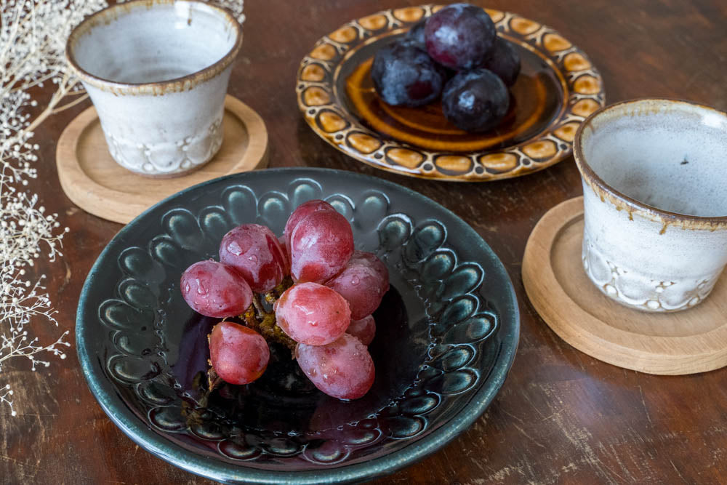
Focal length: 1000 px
### Could you estimate how much farther the dark purple grape near 406,75 is from the camera than point 382,377? Use a full sentence.
With point 382,377 set to zero depth, the dark purple grape near 406,75 sits at 12.2 cm.

### Could you estimate how much farther the round wooden coaster near 137,189 is from the camera than the bunch of red grape near 300,306? Use a full sentence.
With the bunch of red grape near 300,306 set to zero depth, the round wooden coaster near 137,189 sits at 11.8 cm.

### Could you estimate how much farther point 334,123 is from the camera than the red grape near 338,367? Use a full sentence.
With the red grape near 338,367 set to zero depth, point 334,123 sits at 12.7 cm.

### Could you estimate how much farther the brown glazed plate near 427,127 is from the camera than point 601,249? Use a full sentence.
With point 601,249 set to zero depth, the brown glazed plate near 427,127 sits at 8.8 cm.

### the depth at point 525,294? Tell me briefly.
The depth of point 525,294 is 45.3 cm.

